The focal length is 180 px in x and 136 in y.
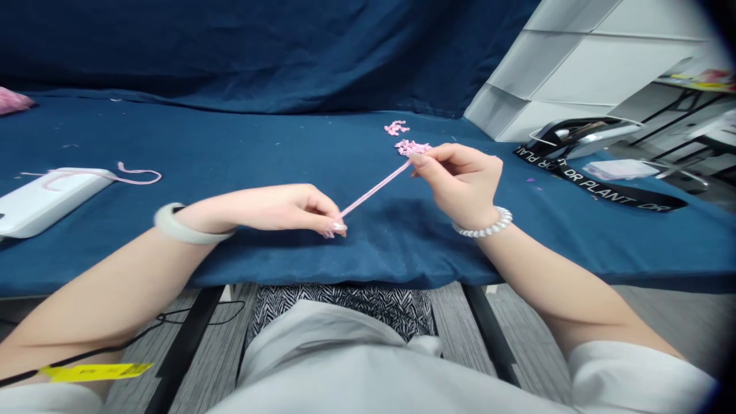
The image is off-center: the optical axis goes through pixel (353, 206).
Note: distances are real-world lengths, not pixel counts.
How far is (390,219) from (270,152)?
31.6cm

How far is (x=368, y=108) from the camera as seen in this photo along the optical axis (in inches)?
24.12

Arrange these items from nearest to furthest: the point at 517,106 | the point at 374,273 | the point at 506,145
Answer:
the point at 374,273 < the point at 517,106 < the point at 506,145

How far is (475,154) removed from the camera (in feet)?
0.510

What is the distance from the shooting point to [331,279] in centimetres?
21.9

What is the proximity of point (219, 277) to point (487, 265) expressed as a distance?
339 millimetres

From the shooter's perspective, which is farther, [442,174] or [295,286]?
[295,286]

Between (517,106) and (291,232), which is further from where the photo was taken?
(517,106)

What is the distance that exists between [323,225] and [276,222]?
0.146 feet

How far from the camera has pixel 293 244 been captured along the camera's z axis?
0.238 metres

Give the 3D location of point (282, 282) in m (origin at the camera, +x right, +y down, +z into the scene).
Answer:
(-0.084, 0.119, 0.214)

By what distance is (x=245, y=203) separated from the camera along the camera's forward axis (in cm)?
15.1

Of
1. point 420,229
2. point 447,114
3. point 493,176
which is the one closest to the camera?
point 493,176

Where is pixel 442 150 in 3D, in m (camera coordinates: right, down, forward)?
(0.079, -0.066, 0.161)

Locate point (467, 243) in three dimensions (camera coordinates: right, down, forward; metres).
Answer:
(0.167, 0.072, 0.265)

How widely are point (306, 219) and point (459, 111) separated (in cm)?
72.6

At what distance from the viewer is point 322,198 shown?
7.42 inches

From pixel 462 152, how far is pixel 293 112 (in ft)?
1.951

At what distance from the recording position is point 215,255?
0.225m

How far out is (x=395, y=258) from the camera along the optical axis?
0.769 feet

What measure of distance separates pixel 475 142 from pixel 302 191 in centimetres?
56.6

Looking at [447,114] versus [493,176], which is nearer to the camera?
[493,176]

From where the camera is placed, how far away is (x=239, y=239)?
0.768ft
